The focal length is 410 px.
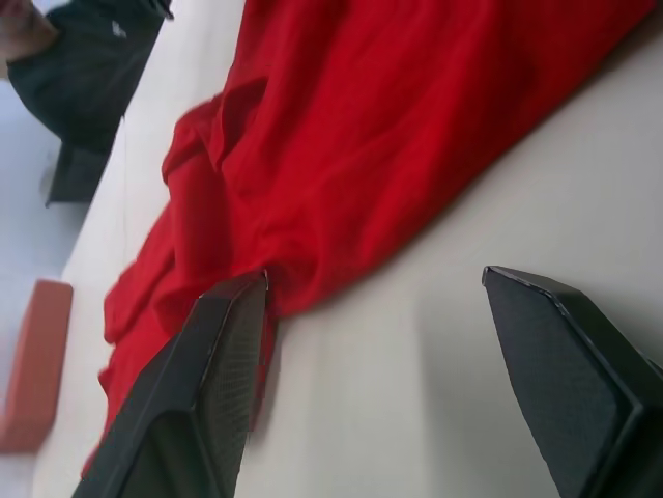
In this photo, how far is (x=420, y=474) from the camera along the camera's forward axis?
0.106m

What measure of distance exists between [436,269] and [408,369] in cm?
3.0

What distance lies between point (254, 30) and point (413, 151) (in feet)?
0.556

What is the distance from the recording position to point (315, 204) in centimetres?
13.6

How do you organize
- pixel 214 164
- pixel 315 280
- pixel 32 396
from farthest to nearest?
pixel 32 396
pixel 214 164
pixel 315 280

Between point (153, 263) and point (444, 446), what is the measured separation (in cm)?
23.9

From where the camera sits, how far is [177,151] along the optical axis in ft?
0.791

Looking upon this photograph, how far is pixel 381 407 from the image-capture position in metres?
0.122

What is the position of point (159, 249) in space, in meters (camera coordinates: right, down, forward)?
(-0.119, 0.001, 0.282)

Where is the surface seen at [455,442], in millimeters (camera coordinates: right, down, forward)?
(31, 48, 101)

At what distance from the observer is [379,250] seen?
0.404 ft

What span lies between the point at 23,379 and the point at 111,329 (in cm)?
31.7

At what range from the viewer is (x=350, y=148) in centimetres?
13.4

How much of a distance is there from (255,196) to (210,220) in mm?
33

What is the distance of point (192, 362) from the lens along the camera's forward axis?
6.1 centimetres

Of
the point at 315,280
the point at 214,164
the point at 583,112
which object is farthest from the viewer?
the point at 214,164

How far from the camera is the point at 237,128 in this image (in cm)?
22.3

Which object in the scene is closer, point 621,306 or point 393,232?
point 621,306

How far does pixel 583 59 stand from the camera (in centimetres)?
9.4

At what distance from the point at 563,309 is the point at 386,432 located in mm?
70

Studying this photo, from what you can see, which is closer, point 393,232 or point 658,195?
point 658,195

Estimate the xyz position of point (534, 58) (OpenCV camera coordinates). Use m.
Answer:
(0.050, -0.046, 0.099)

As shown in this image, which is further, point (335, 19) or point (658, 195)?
point (335, 19)
